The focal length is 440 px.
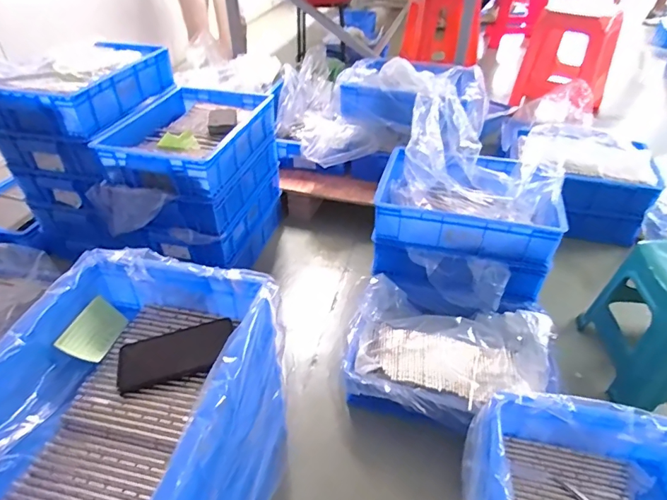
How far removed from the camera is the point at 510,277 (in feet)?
3.20

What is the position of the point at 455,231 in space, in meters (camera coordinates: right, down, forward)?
(0.270, -0.040, 0.964)

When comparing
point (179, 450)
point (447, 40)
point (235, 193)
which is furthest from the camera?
point (447, 40)

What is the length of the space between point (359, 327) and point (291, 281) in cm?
36.8

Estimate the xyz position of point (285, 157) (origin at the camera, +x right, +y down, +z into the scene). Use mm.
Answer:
(-165, -320, 1498)

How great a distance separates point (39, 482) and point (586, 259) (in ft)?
4.44

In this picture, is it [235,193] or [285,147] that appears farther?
[285,147]

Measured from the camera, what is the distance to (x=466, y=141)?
1.02m

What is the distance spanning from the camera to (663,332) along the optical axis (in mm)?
818

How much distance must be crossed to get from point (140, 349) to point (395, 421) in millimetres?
489

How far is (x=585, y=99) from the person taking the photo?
5.301 ft

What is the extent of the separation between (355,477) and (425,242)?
0.51 meters

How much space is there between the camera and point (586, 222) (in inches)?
49.94

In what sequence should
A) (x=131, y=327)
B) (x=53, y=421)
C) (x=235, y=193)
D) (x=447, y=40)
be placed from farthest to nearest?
(x=447, y=40) > (x=235, y=193) > (x=131, y=327) > (x=53, y=421)

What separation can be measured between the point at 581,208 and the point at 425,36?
146.3 centimetres

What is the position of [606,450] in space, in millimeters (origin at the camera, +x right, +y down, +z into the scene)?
(466, 342, 740)

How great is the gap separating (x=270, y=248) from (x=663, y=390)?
1.03 m

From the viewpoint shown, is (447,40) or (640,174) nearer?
(640,174)

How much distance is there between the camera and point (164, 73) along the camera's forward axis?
126.8cm

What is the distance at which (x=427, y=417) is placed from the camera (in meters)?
0.80

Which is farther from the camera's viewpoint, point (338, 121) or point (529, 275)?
point (338, 121)

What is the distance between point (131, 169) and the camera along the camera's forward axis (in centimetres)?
101.4

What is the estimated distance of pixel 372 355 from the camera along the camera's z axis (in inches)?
35.31
